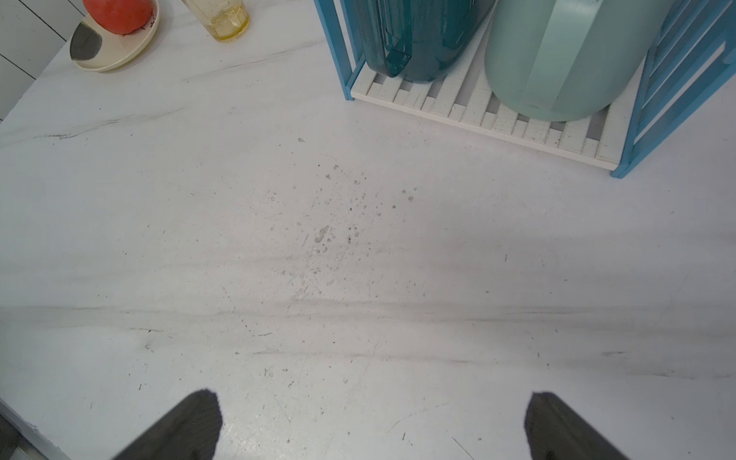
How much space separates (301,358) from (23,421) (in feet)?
0.940

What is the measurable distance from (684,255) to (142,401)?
0.494m

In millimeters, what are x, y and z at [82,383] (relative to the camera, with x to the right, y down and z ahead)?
(-282, 141, 330)

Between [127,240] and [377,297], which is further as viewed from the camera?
[127,240]

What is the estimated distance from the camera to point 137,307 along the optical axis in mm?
346

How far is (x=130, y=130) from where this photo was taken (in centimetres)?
43.8

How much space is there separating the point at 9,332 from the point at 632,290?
0.622 meters

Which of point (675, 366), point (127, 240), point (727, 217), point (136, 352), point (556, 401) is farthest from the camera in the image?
point (127, 240)

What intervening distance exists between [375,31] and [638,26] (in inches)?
7.28

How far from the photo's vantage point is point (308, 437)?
27.3 cm

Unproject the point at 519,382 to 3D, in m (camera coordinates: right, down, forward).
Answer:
(0.121, 0.113, 0.255)

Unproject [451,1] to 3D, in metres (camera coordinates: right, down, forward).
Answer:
(0.072, -0.184, 0.274)

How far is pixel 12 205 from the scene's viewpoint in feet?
1.415

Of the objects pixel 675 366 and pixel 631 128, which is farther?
pixel 631 128

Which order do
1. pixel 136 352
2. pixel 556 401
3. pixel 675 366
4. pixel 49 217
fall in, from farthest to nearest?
pixel 49 217
pixel 136 352
pixel 675 366
pixel 556 401

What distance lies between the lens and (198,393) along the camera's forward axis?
0.093 meters

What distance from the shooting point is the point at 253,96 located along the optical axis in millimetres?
417

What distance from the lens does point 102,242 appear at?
384 millimetres

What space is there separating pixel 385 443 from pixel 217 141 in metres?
0.359

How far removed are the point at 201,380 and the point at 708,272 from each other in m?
0.444

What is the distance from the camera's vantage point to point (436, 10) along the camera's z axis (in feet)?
0.909

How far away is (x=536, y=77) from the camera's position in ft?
0.697
